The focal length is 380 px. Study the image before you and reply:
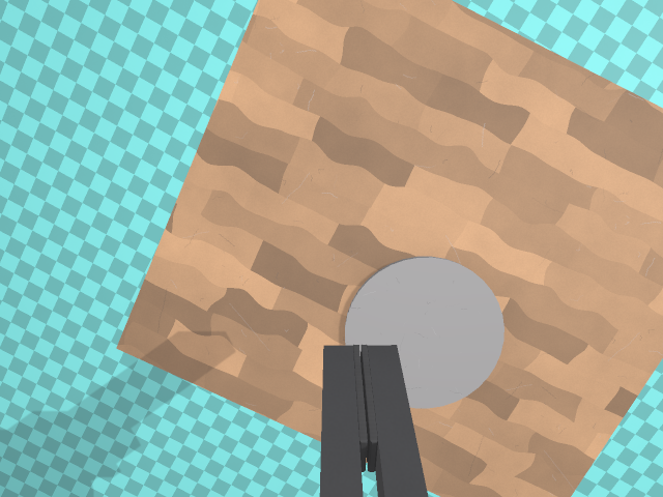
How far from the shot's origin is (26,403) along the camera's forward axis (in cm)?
24.7

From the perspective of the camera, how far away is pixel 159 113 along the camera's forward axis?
216mm

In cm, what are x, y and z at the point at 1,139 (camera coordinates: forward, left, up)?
(22.1, 19.4, 6.4)

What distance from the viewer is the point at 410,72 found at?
0.685 ft

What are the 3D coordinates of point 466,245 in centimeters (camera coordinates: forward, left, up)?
(22.2, -8.0, 0.2)

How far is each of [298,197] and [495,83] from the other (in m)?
0.126

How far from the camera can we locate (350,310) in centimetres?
22.6

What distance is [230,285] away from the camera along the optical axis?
23.0 centimetres

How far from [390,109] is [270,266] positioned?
0.375 ft

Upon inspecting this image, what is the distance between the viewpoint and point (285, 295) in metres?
0.230

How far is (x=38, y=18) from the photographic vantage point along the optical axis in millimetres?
211

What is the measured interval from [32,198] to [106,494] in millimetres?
201

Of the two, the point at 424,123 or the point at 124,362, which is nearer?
the point at 424,123

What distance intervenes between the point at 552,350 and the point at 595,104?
0.473 feet

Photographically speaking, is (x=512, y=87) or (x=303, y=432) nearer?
(x=512, y=87)

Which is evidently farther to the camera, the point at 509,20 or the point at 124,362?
the point at 124,362

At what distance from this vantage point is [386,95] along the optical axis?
0.692 ft

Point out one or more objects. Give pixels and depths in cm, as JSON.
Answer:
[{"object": "coaster", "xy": [431, 326], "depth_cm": 22.6}]
